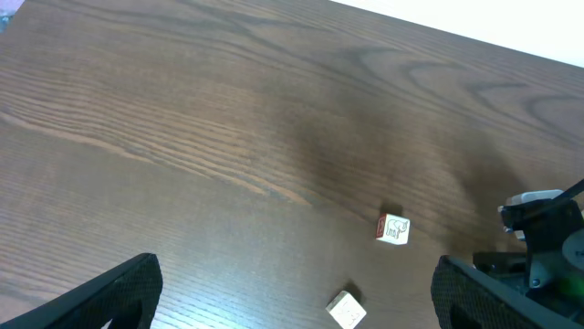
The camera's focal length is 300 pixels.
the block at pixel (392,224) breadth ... 0.036 m.
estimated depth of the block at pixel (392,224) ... 0.362 m.
